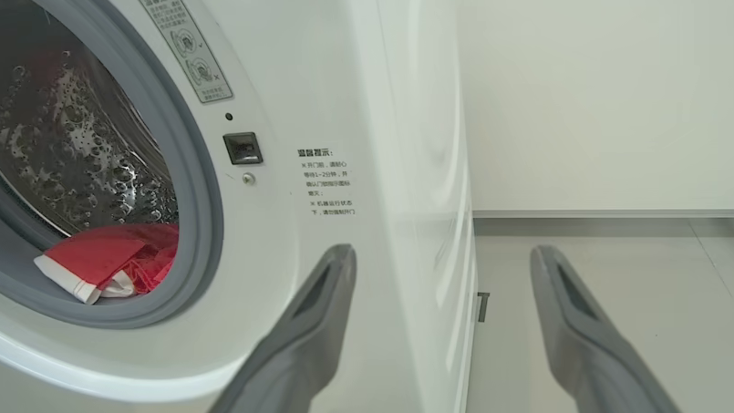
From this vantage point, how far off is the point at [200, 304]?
398 millimeters

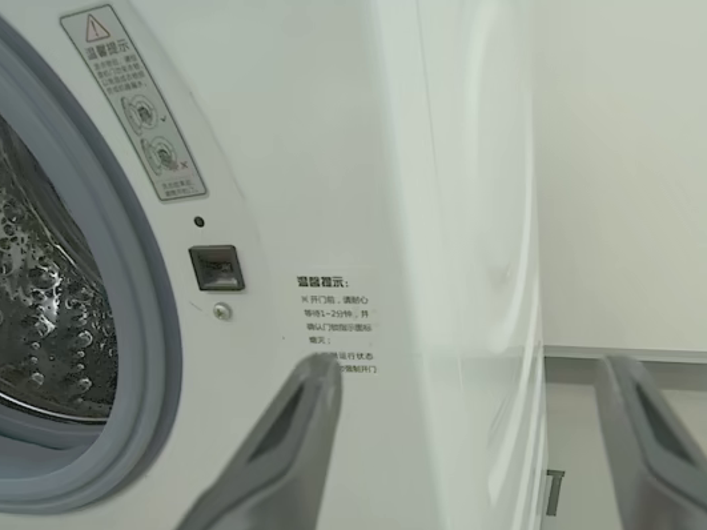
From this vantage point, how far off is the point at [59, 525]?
425 millimeters

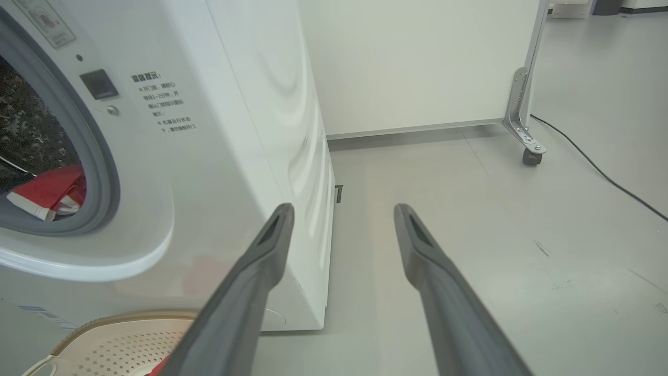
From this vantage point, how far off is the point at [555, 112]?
942 millimeters

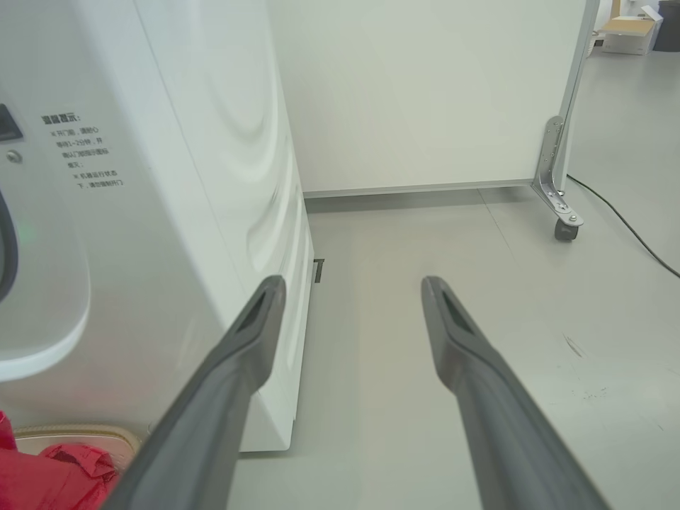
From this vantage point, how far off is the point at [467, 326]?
86 millimeters

